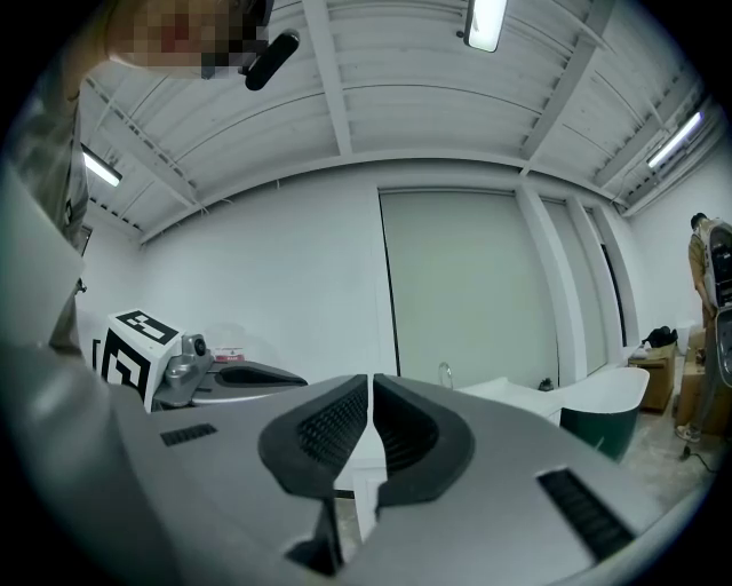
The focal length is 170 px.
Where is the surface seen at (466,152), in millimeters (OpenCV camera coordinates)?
(878, -1253, 1180)

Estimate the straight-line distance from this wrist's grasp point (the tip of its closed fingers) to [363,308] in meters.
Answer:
0.995

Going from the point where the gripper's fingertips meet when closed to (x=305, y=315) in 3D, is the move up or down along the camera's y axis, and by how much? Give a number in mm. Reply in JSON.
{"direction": "down", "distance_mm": 104}

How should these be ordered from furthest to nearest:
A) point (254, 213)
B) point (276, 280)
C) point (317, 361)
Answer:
1. point (254, 213)
2. point (276, 280)
3. point (317, 361)

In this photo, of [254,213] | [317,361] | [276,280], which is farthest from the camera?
[254,213]

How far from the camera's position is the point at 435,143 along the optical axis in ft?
3.953

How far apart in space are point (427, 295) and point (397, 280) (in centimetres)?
24.6

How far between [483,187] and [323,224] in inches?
64.56

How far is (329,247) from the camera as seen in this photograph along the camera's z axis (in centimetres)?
122.3

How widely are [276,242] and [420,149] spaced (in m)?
1.441

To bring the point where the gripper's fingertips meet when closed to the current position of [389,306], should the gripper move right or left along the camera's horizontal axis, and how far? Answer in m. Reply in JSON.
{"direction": "right", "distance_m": 0.142}

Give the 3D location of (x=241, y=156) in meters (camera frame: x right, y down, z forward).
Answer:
(-1.161, -1.248, 1.128)

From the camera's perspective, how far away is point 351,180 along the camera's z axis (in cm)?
135.8

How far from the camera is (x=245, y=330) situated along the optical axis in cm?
113.4

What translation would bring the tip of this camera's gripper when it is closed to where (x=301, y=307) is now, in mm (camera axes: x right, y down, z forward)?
(-451, 51, 1029)

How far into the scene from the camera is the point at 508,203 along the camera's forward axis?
1420mm

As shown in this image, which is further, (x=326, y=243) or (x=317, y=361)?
(x=326, y=243)

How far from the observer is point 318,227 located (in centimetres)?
127.2

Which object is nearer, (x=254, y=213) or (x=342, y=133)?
(x=342, y=133)

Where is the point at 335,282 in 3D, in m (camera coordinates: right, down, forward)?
(-0.221, -0.067, 1.157)

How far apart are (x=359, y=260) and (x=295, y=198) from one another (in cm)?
86.6

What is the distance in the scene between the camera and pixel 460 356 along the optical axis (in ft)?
3.653

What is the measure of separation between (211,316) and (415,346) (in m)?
1.702

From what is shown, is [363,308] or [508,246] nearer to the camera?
[363,308]

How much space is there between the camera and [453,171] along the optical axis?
1316mm

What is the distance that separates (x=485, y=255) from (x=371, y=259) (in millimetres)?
987

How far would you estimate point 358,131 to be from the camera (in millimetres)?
1142
